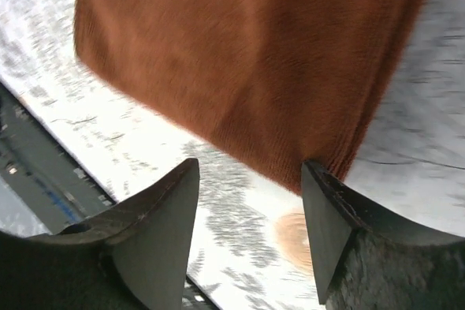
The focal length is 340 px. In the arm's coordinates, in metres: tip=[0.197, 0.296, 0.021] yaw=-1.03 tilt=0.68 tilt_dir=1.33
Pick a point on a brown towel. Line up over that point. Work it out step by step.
Brown towel: pixel (242, 26)
Where the gripper would land: (265, 150)
Error right in the image: about -0.013 m
Error up in the image: about 0.056 m
Image right, in the arm's axes = (cos(yaw), sin(yaw)) = (cos(-1.03), sin(-1.03)) = (0.515, -0.857)
Image up, in the arm's axes = (-sin(yaw), cos(yaw)) = (0.857, 0.515)
Move = error right * image right + error up * image up = -0.013 * (0.515, -0.857) + 0.056 * (0.857, 0.515) = (0.041, 0.040) m
Target = tip + move = (0.197, 0.296) + (0.041, 0.040) = (0.238, 0.336) m
Length of the move = sqrt(0.041^2 + 0.040^2) = 0.057 m
Lined up before the move (within 0.02 m)? 0.057 >= 0.02, so no
